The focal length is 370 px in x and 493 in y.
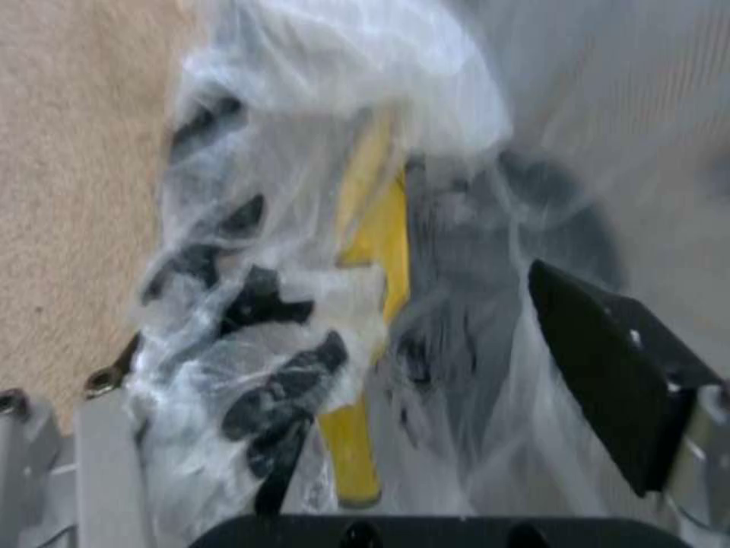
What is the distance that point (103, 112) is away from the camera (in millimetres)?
332

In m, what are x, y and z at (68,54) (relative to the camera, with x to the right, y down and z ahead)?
(-0.274, -0.154, 0.336)

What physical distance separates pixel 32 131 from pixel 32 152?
15 mm

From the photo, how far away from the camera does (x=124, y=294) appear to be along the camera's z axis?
1.043ft

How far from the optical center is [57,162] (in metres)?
0.327

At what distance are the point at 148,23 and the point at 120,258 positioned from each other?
0.167m

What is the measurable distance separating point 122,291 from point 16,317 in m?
0.092

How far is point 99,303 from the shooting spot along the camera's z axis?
0.316m

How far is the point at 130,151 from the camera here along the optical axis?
0.329 m

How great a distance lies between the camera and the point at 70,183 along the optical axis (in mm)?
325

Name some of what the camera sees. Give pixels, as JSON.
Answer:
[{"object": "translucent plastic liner", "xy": [318, 229]}]

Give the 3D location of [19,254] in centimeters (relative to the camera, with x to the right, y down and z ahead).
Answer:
(-30.4, -1.4, 31.9)

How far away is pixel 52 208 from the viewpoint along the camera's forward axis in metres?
0.323

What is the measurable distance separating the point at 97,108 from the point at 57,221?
0.275 ft

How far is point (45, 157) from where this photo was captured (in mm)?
327
